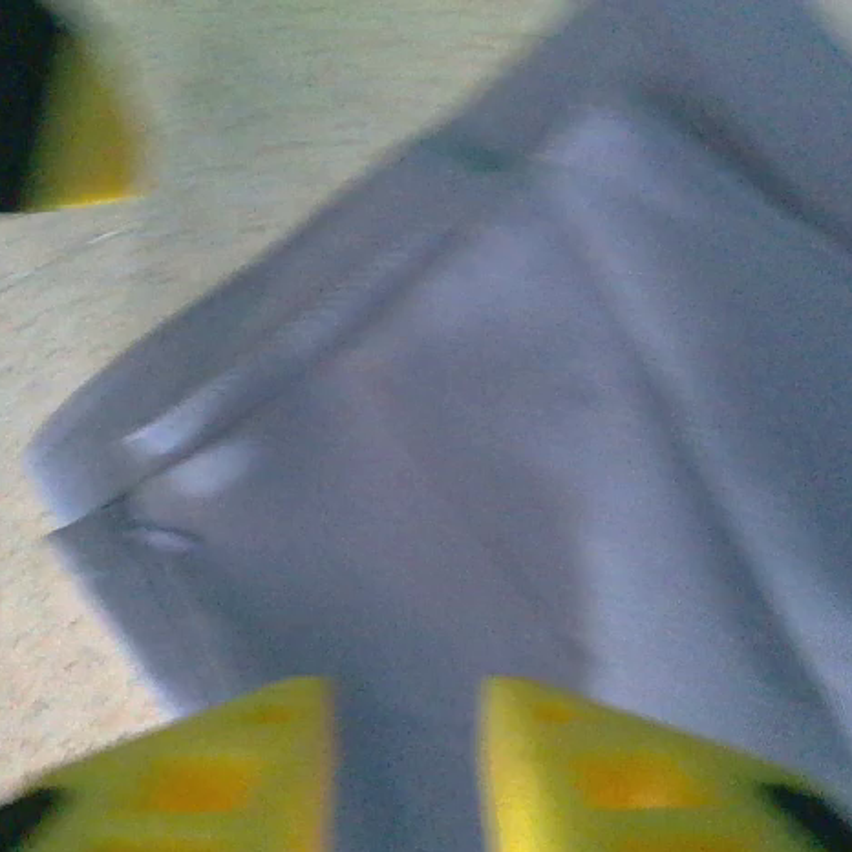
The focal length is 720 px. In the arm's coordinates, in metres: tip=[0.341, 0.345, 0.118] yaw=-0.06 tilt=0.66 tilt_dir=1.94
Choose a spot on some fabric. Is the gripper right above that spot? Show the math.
Fabric: pixel (595, 406)
Going straight down, the gripper lands at: (513, 631)
Gap right in the picture ≈ 0.023 m
Gap up in the picture ≈ 0.052 m
Picture right, in the arm's axes = (cos(yaw), sin(yaw)) = (cos(-0.06), sin(-0.06)) = (0.998, -0.060)
Picture up, in the arm's axes = (-sin(yaw), cos(yaw)) = (0.060, 0.998)
Move = gap right * picture right + gap up * picture up = 0.023 * (0.998, -0.060) + 0.052 * (0.060, 0.998) = (0.026, 0.051) m
New position = tip + move = (0.341, 0.345) + (0.026, 0.051) = (0.367, 0.396) m
Distance to move = sqrt(0.026^2 + 0.051^2) = 0.057 m
Lined up (within 0.02 m)? 0.057 >= 0.02, so no
